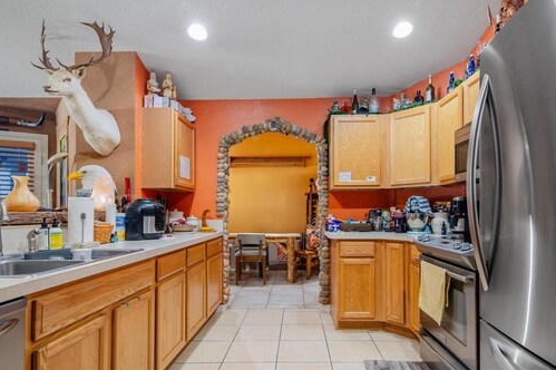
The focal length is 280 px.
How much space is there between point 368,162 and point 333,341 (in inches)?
75.8

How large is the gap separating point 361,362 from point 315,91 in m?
2.96

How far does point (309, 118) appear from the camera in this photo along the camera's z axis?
3.67m

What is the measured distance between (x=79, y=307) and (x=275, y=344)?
168 centimetres

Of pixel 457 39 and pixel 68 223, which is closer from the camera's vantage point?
pixel 68 223

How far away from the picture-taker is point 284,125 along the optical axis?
11.9ft

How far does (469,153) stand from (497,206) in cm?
25

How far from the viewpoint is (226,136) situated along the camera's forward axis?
367cm

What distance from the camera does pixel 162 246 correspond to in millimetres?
1800

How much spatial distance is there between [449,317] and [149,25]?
3.18 metres

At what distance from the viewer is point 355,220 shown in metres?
3.48

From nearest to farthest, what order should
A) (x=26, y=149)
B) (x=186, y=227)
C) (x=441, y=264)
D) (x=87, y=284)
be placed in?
(x=87, y=284), (x=441, y=264), (x=26, y=149), (x=186, y=227)

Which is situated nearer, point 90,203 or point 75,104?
point 90,203

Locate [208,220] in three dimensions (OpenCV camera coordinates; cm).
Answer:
(-89, 47, 360)

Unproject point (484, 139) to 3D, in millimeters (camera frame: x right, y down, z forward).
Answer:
(908, -195, 1192)

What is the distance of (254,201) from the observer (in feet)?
21.2

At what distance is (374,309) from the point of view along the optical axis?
2.56m

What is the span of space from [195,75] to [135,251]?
2.30 m

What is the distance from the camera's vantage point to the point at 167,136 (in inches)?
120

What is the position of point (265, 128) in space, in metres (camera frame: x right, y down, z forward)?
(-0.15, -0.71, 3.63)

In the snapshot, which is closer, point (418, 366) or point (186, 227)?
point (418, 366)

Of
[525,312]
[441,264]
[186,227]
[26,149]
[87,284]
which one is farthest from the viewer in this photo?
[186,227]

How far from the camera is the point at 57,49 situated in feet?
9.21
